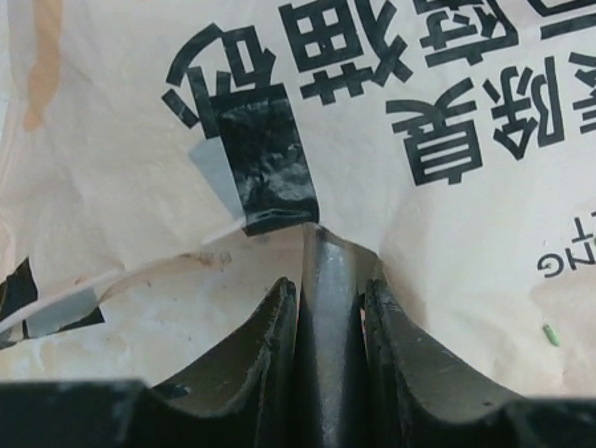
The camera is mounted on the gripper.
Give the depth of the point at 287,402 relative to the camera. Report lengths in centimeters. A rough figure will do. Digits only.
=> 11
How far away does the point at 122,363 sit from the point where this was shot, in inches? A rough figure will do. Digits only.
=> 9
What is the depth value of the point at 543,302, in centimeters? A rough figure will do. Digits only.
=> 13
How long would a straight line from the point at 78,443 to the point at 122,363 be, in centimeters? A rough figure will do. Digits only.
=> 21
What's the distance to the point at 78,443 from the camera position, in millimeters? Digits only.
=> 32
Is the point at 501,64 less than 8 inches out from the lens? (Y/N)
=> Y
